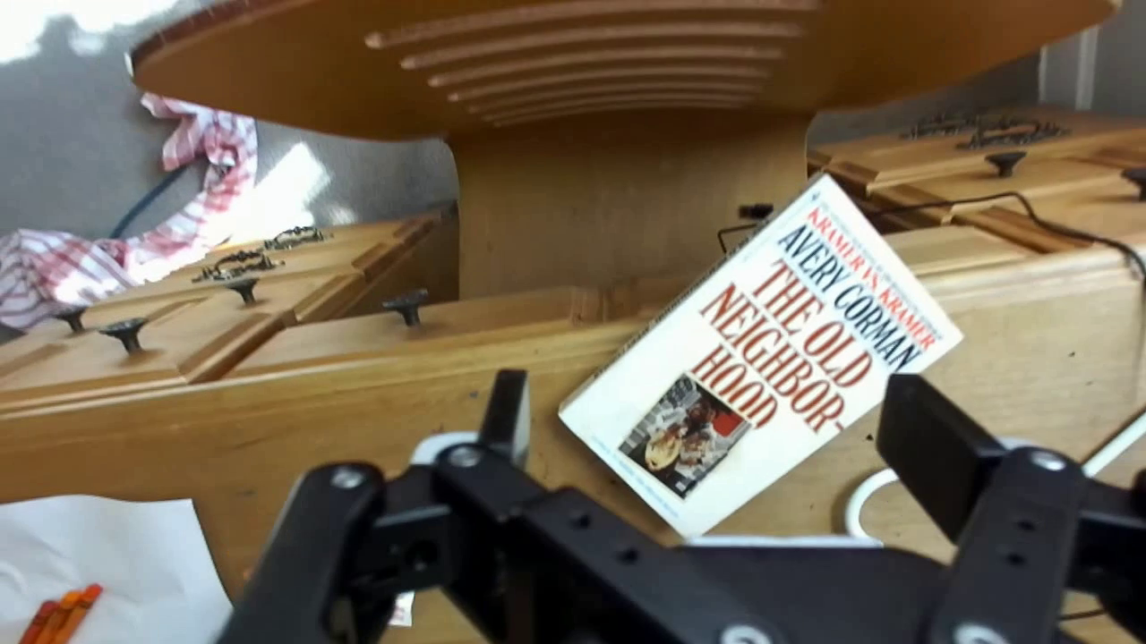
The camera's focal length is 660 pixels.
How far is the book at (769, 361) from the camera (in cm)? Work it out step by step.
True span ≈ 17.9 cm
Opposite edges: (628, 484), (894, 253)
Apparent span = √((894 − 628)² + (484 − 253)²) = 352 px
Depth = focal length × true span ÷ apparent span = 660 × 17.9 ÷ 352 = 33.6 cm
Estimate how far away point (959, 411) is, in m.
0.13
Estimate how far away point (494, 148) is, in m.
0.66
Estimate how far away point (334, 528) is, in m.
0.10
